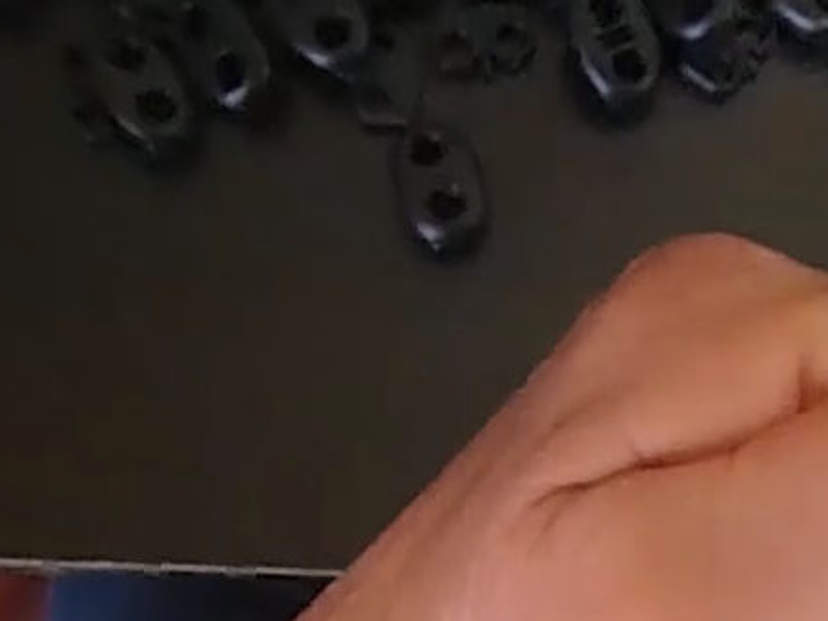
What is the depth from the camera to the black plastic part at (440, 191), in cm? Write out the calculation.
Edge pixels: (427, 125), (454, 257)
Actual span parallel to the image plane ≈ 2.3 cm
Apparent span = √((454 − 427)² + (257 − 125)²) = 135 px
Focal length ≈ 1120 px
Distance from the camera = focal length × actual span / apparent span = 1120 × 2.3 / 135 = 19.1 cm
